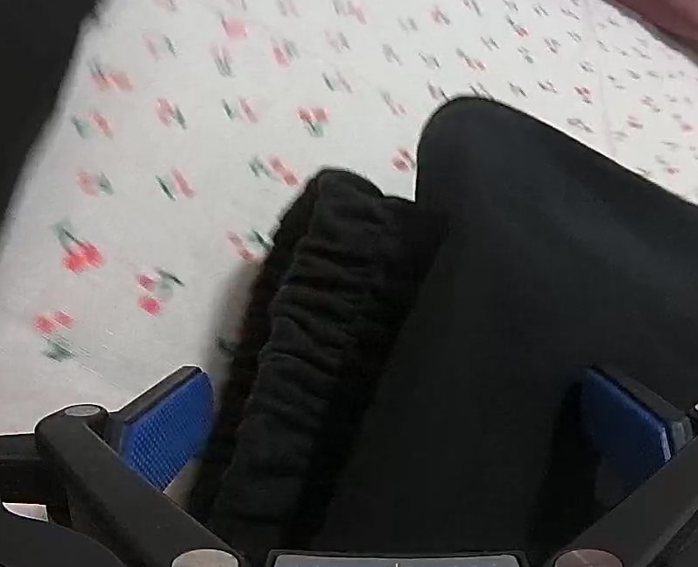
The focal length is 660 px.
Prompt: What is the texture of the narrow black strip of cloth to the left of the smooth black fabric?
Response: It is gathered into many small wrinkles.

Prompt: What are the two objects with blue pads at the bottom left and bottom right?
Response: Gripper fingers

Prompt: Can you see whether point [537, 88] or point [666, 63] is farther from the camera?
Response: Point [666, 63] is further away.

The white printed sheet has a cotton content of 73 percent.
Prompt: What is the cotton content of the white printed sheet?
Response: 73 percent

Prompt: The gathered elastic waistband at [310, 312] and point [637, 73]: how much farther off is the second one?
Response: It's 29.8 cm deeper.

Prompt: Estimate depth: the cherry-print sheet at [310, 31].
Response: Roughly 30.6 cm from the viewpoint.

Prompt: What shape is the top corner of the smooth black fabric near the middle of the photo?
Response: It is rounded.

